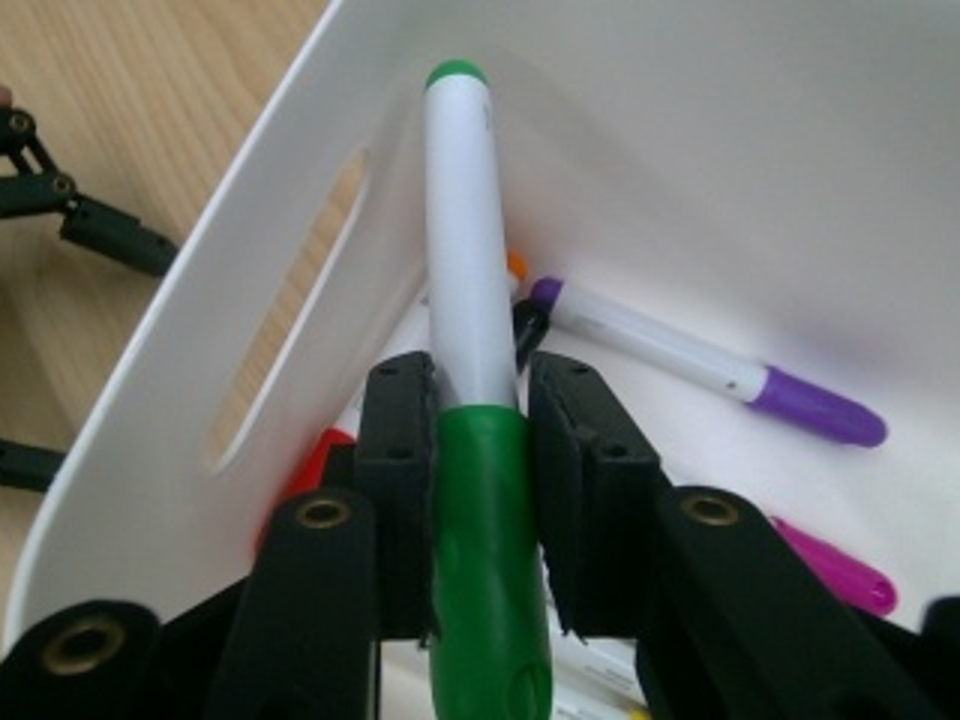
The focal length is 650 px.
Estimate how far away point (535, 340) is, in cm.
24.1
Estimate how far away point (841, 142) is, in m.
0.156
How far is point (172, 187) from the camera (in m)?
0.271
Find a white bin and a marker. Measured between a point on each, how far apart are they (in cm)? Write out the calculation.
White bin: pixel (781, 157), depth ≈ 16.8 cm
Marker: pixel (778, 394), depth ≈ 23.6 cm
Gap in the image plane ≈ 7.4 cm
Depth gap = 23.6 − 16.8 = 6.8 cm
Distance = √(gap in the image plane² + depth gap²) = √(7.4² + 6.8²) = 10.0 cm
